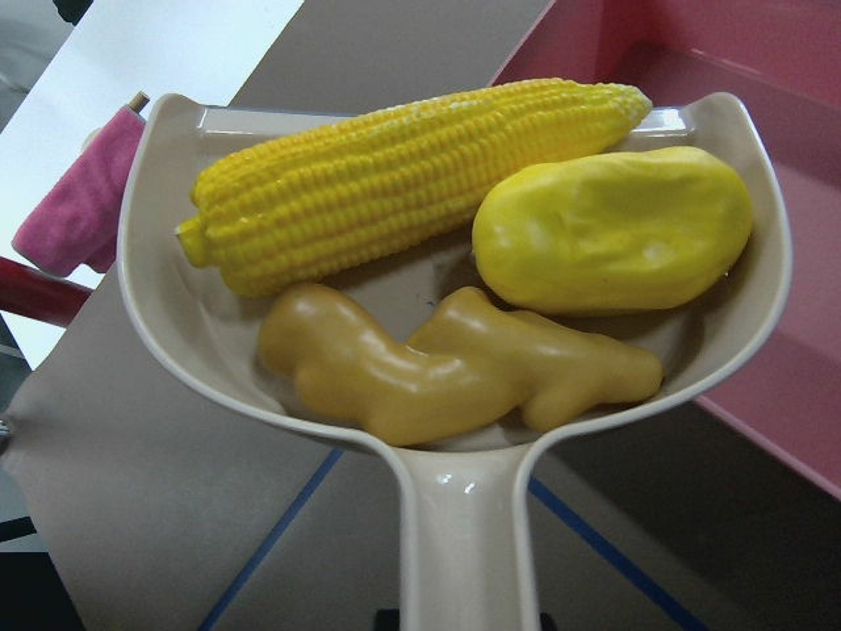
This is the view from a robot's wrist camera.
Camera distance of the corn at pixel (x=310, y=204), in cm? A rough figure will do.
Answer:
20
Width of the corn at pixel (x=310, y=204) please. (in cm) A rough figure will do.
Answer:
5
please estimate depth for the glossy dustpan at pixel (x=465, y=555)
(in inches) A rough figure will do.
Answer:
5
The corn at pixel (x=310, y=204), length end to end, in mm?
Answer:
176
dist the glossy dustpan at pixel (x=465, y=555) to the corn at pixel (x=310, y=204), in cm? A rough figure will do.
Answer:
12
